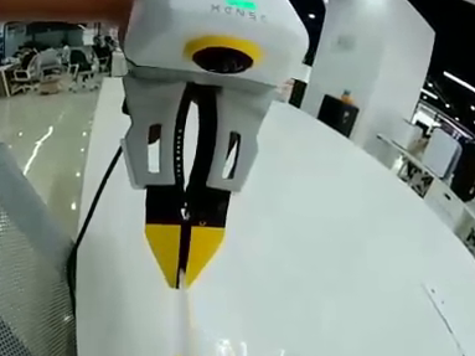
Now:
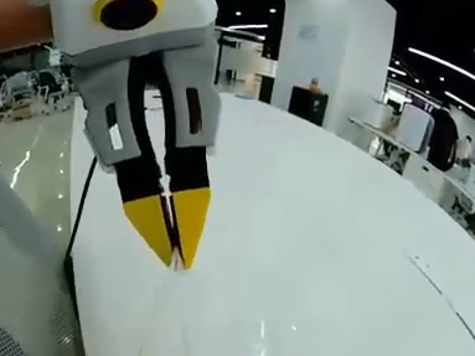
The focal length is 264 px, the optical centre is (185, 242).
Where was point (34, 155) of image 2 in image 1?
[56, 131]
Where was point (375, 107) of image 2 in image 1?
[404, 127]
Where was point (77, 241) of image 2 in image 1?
[89, 229]
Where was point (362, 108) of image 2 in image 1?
[391, 126]
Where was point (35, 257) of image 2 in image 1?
[38, 240]
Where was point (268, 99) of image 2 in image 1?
[298, 104]
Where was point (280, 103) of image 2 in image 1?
[310, 109]
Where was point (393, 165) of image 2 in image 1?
[415, 187]
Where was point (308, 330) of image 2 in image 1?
[313, 354]
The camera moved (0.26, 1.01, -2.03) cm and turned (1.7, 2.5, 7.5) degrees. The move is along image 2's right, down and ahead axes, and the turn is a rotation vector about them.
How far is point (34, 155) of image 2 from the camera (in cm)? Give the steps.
In image 1: (56, 131)
Lens distortion: too large to triangulate
Depth ≈ 257.0 cm
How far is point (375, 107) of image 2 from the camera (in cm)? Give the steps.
In image 1: (404, 127)
Lens distortion: too large to triangulate
Depth ≈ 166.7 cm
